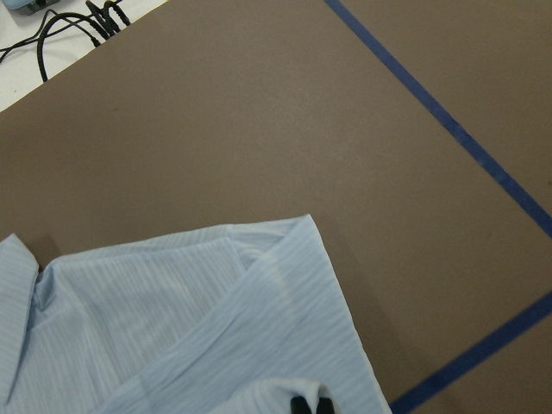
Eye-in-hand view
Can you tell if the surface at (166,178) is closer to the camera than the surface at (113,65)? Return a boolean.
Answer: true
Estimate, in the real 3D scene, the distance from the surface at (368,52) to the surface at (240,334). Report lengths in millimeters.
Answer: 248 mm
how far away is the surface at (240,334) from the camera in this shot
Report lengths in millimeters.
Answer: 278 mm
